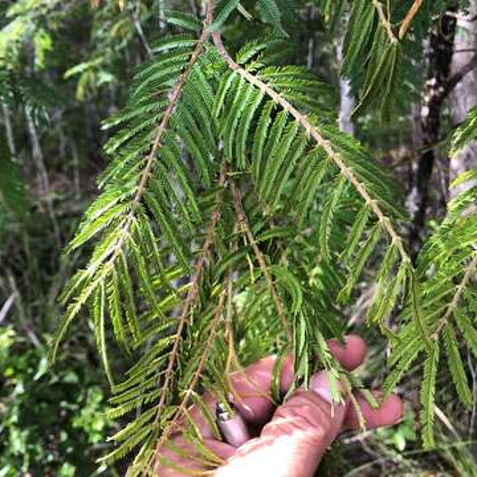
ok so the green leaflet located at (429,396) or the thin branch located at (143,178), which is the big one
the thin branch

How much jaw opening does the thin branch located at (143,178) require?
0.4 cm

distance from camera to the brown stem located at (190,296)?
41.2 cm

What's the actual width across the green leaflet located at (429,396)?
0.6 cm

